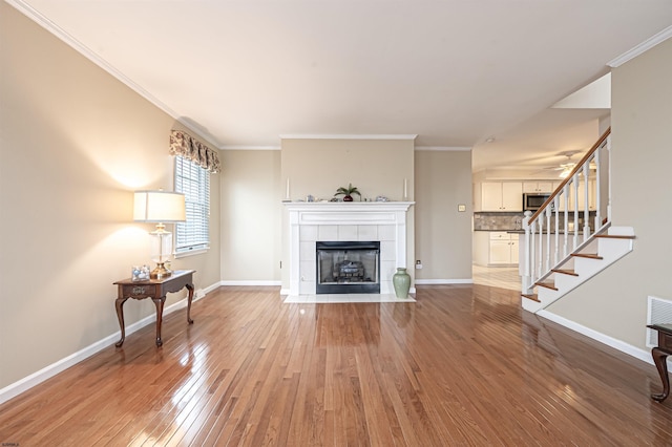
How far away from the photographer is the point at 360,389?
202cm

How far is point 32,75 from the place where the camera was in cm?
209

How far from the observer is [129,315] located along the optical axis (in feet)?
10.2

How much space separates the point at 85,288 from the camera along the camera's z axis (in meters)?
2.55

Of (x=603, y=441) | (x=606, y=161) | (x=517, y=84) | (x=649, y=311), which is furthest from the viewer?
(x=606, y=161)

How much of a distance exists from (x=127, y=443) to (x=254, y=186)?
4.42 m

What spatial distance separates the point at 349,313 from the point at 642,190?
319 centimetres

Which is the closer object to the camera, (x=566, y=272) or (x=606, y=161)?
(x=566, y=272)

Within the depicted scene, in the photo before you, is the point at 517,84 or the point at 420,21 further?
the point at 517,84

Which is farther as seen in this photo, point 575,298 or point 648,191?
point 575,298

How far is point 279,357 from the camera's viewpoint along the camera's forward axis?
255 cm

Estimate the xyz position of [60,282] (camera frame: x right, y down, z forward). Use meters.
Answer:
(-2.19, 0.47, 2.31)

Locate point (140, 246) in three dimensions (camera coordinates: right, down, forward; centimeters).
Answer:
(-219, 25, 326)

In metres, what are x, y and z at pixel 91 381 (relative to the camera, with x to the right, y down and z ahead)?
(-1.80, 1.17, 2.15)

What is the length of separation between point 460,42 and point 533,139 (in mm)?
3915

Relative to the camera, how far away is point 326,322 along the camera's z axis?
347cm

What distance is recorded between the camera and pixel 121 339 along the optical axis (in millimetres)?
2766

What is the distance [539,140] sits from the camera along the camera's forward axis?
541 cm

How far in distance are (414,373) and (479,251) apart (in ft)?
22.7

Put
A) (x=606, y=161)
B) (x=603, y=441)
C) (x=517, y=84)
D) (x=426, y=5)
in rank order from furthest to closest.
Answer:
(x=606, y=161), (x=517, y=84), (x=426, y=5), (x=603, y=441)

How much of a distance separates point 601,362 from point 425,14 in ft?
10.2

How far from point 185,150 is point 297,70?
6.92 ft

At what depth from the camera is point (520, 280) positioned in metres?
6.02
